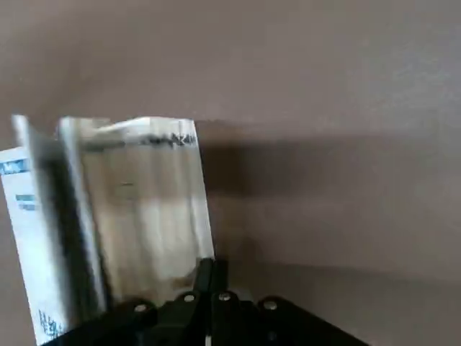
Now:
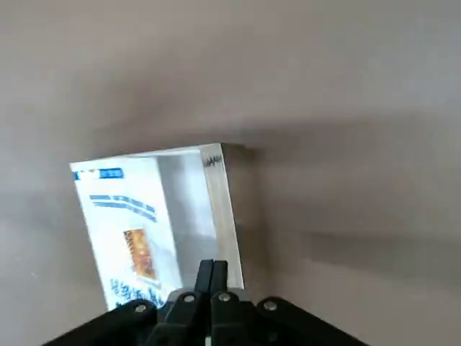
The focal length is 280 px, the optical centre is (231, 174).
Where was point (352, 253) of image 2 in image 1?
[381, 272]
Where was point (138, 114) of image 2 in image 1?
[86, 86]
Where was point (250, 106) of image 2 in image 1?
[238, 66]
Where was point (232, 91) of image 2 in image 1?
[213, 47]
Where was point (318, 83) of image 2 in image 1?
[336, 30]
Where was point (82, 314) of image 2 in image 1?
out of view
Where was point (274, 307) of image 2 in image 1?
on the gripper
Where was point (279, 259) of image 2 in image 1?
[275, 283]
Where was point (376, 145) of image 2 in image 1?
[420, 115]
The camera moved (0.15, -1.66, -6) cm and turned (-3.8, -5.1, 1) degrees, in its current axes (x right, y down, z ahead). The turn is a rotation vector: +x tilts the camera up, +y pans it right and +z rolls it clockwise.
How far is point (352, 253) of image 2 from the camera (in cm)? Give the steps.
Same point in image 1: (381, 272)
Lens distortion: small
Without the rotation = (381, 272) rotated by (3.8, 5.1, -1) degrees = (413, 253)
Parallax in x = 413 - 352 = 61 px
Pixels from centre = 413 - 231 = 182 px
Depth = (focal length · move right - pixels from centre · move ahead) / parallax = (280 · 0.15 - 182 · (-6)) / 61 = (42 - (-1092)) / 61 = 1134 / 61 = 18.6 cm
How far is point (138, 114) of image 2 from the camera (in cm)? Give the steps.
Same point in image 1: (86, 86)
Lens distortion: small
Without the rotation = (86, 86) rotated by (3.8, 5.1, -1) degrees = (112, 72)
Parallax in y = 72 - 114 = -42 px
Pixels from centre = 72 - 174 = -102 px
Depth = (focal length · move down - pixels from centre · move ahead) / parallax = (280 · (-1.66) - (-102) · (-6)) / (-42) = (-464.8 - 612) / (-42) = -1076.8 / (-42) = 25.6 cm
